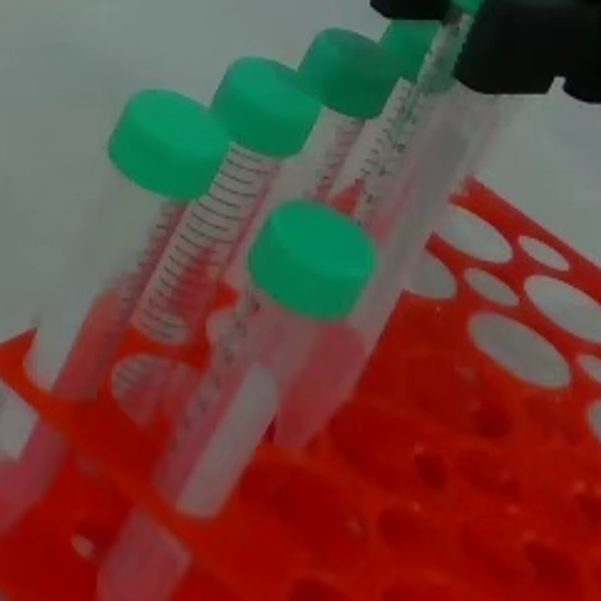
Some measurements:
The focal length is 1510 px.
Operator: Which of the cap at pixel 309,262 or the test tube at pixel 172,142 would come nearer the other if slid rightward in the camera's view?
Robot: the test tube
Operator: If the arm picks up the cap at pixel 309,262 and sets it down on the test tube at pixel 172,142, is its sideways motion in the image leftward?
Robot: yes
